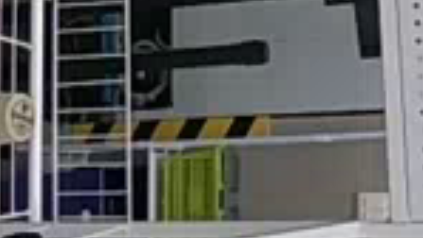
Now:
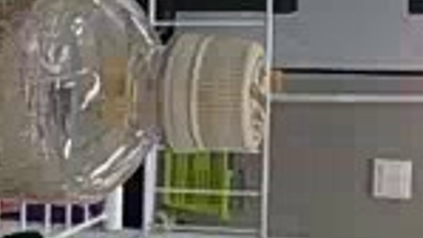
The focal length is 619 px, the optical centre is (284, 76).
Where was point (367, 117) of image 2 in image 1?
[350, 154]
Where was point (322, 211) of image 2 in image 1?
out of view
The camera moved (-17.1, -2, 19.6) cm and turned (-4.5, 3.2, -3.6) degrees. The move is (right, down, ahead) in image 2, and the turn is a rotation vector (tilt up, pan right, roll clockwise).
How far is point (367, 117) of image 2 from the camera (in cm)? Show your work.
In image 1: (350, 154)
Lens distortion: small
Without the rotation = (350, 154) rotated by (4.5, -3.2, 3.6) degrees = (311, 108)
Parallax in x = 311 − 367 = -56 px
Pixels from centre = 311 − 284 = 27 px
Depth = (focal length × move right − pixels from centre × move ahead) ÷ parallax = (619 × (-17.1) − 27 × 19.6) ÷ (-56) = (-10584.9 − 529.2) ÷ (-56) = -11114.1 ÷ (-56) = 198.5 cm
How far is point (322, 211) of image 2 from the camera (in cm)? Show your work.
In image 1: out of view, so can't triangulate
Estimated depth ≈ 201.3 cm
